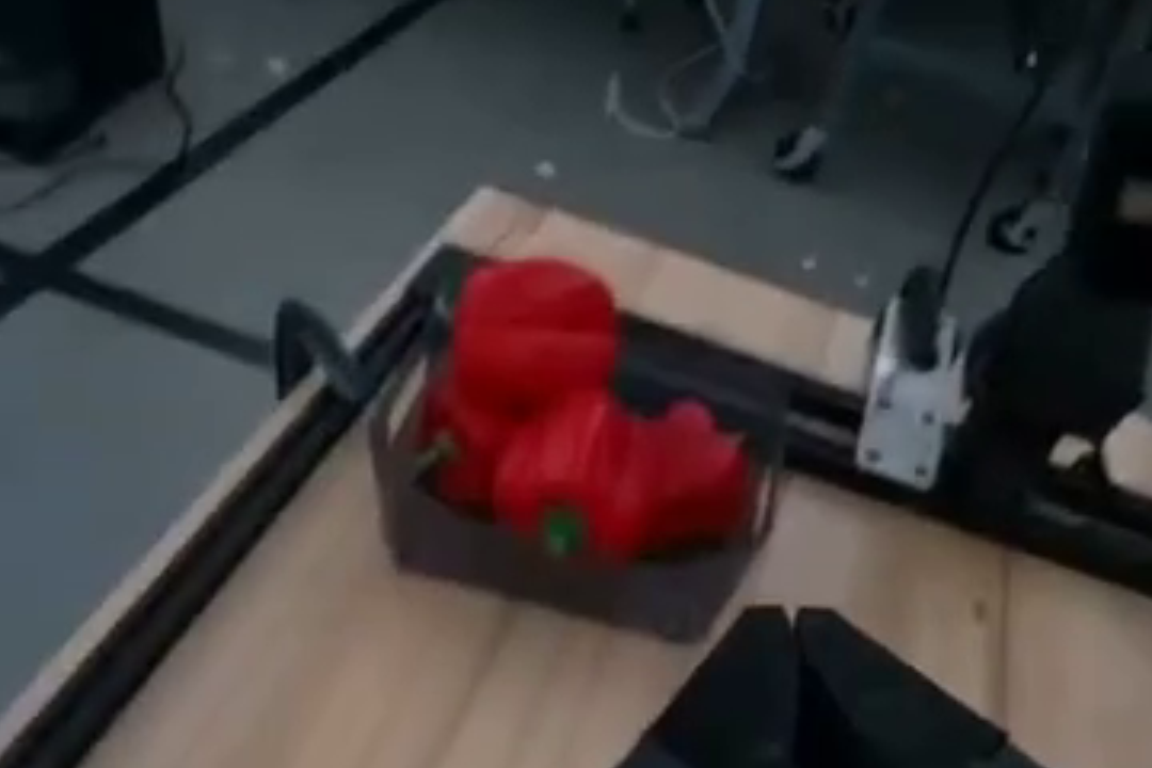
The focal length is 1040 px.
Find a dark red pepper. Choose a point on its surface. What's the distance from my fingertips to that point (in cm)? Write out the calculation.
Where the fingertips would meet: at (808, 666), depth ≈ 11.0 cm
Dark red pepper: at (571, 491), depth ≈ 46.8 cm
Ahead = object depth − fingertip depth = 46.8 − 11.0 = 35.8 cm
Right of the fingertips ≈ -7.4 cm
Down from the fingertips ≈ -1.6 cm
Distance = √(ahead² + right² + down²) = √(35.8² + (-7.4)² + (-1.6)²) = 36.6 cm
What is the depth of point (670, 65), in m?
2.56
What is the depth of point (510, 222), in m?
0.70
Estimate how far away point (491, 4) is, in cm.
256.8
